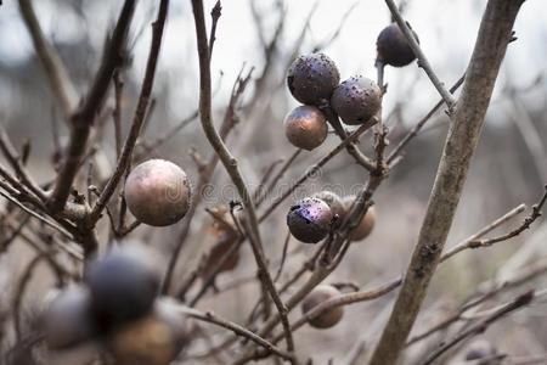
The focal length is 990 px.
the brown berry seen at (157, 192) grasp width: 0.020 metres
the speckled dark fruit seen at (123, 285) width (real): 0.017 metres
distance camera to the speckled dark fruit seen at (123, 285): 0.229 metres
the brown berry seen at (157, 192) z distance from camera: 0.298 metres
